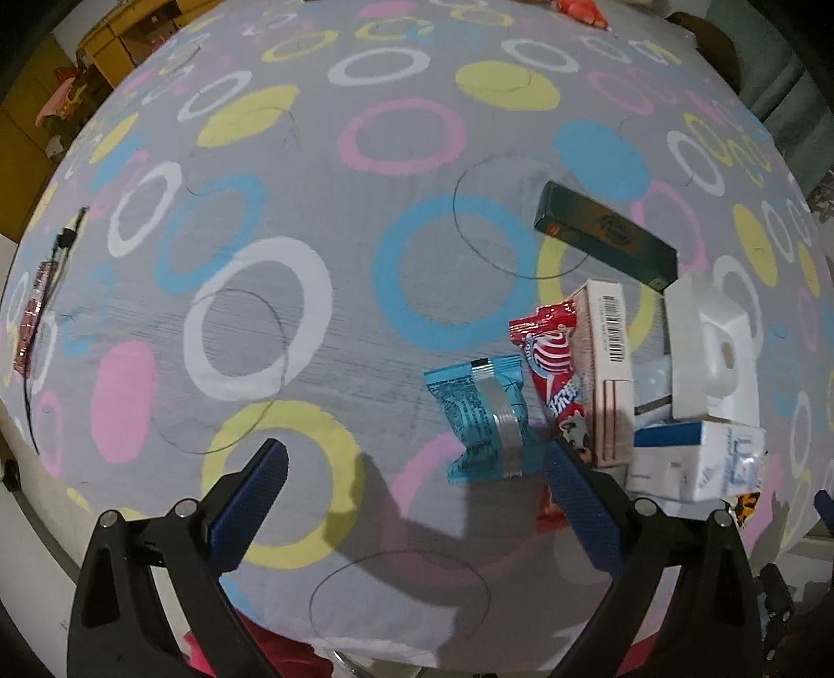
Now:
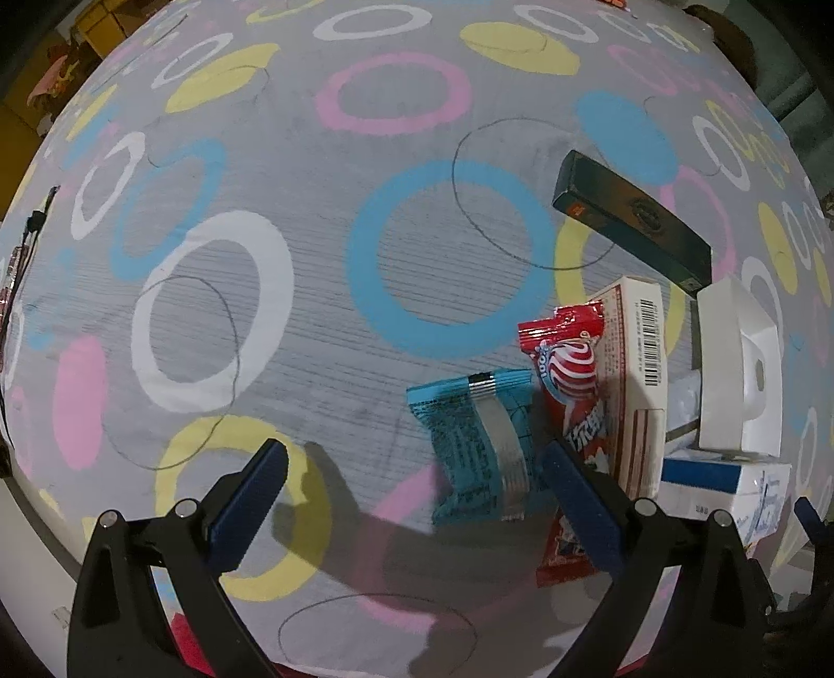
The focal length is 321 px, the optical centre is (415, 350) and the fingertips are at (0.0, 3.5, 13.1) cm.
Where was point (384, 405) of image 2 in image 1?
[408, 386]
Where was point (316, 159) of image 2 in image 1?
[343, 195]
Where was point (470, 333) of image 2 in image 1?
[472, 330]
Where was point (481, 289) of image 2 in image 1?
[479, 297]
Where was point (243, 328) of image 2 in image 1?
[290, 331]
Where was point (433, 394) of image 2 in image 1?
[444, 376]
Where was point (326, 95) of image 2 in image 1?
[346, 138]
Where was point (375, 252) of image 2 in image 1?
[395, 270]
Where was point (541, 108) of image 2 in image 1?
[525, 144]
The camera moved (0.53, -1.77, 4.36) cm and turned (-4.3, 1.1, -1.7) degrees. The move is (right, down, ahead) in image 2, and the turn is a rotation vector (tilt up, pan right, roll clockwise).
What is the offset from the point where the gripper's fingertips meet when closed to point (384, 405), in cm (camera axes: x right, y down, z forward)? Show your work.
In image 1: (408, 386)
Lens distortion: small
Without the rotation = (408, 386) rotated by (4.3, -1.1, 1.7) degrees = (401, 361)
Disparity in y = 361 − 405 = -44 px
Pixels from centre = 361 − 350 = 11 px
Depth = (focal length × move down − pixels from centre × move ahead) ÷ disparity = (321 × (-1.77) − 11 × 4.36) ÷ (-44) = (-568.17 − 47.96) ÷ (-44) = -616.13 ÷ (-44) = 14.0 cm
Right of the camera = (x − centre x) × depth ÷ focal length = (384 − 415) × 14.0 ÷ 321 = -1.4 cm
Down from the camera = (y − centre y) × depth ÷ focal length = (405 − 350) × 14.0 ÷ 321 = 2.4 cm
Offset = (right, down, depth) − fingertips = (-1.4, 2.4, 14.0) − (0.0, 3.5, 13.1) = (-1.4, -1.1, 0.9) cm
Between the fingers? maybe
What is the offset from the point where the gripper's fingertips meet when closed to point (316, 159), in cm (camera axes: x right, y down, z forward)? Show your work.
In image 1: (343, 195)
Lens distortion: too large to triangulate
Depth by eye ≈ 16.1 cm
Right of the camera ≈ -5.9 cm
Down from the camera ≈ -11.5 cm
Offset = (right, down, depth) − fingertips = (-5.9, -11.5, 16.1) − (0.0, 3.5, 13.1) = (-5.9, -15.0, 3.0) cm
Between the fingers? no
